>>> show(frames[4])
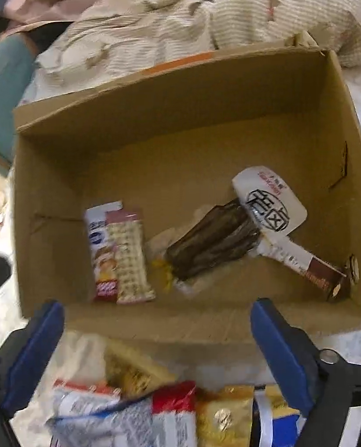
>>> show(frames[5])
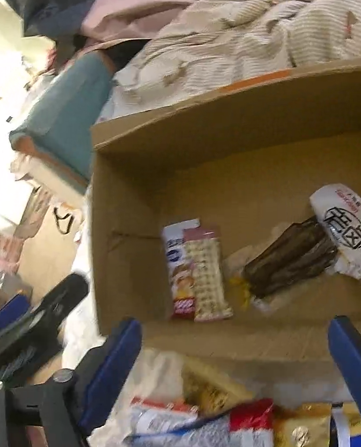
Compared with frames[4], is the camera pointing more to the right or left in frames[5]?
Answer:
left
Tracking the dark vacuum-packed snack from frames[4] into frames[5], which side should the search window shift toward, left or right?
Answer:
right
